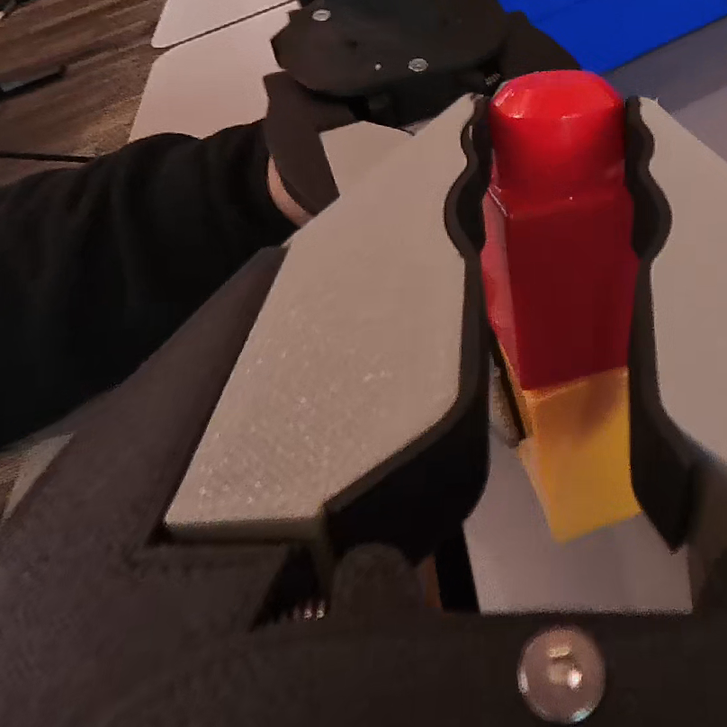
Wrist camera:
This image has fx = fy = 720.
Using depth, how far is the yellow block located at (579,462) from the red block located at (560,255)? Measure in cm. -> Straight line: 4.8 cm.
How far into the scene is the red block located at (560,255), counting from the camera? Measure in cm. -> Somewhere near 13.6 cm.
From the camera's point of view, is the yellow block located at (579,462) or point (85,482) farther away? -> It would be the yellow block located at (579,462).
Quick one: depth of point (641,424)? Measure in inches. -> 2.9 in or so.
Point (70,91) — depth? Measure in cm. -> Looks like 288.1 cm.
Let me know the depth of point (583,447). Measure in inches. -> I'd say 6.2 in.
